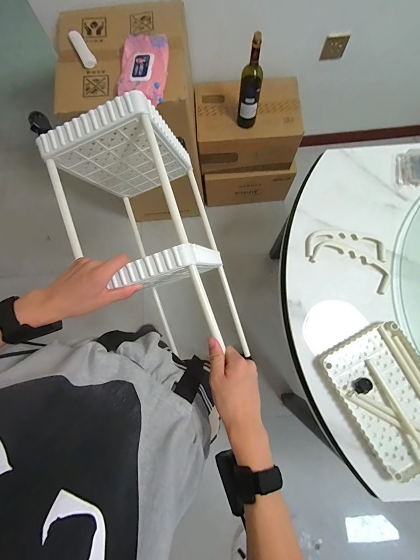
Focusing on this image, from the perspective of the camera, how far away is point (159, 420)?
0.35 m

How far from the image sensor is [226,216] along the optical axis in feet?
5.38

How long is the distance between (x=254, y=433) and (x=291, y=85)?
129.9 centimetres

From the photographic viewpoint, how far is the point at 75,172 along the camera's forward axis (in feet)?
1.66

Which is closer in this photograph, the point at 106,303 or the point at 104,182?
the point at 106,303

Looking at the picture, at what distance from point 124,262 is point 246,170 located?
1.05 m

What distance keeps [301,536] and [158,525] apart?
1428 millimetres

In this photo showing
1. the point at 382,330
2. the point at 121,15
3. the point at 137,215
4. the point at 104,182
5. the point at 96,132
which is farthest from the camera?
the point at 137,215

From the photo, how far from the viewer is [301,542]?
1.22m

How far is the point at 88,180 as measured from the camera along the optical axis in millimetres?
550

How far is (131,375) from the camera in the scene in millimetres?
371

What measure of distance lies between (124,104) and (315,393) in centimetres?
68.6

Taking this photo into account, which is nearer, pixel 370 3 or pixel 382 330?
pixel 382 330

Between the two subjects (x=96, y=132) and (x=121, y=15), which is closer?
(x=96, y=132)

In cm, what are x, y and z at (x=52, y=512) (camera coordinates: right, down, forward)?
(-11.2, 16.6, 19.9)

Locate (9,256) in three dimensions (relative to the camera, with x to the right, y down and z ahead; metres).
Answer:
(-1.235, -0.145, 1.715)

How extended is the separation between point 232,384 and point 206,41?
136.2 cm

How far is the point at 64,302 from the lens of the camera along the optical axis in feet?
1.27

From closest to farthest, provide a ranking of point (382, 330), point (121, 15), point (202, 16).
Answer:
point (382, 330)
point (121, 15)
point (202, 16)

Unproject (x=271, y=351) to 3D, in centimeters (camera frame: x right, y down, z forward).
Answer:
(31.2, 36.5, 141.8)

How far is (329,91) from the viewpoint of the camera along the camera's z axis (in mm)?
1404

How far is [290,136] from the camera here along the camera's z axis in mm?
1108

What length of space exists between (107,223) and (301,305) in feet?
4.14
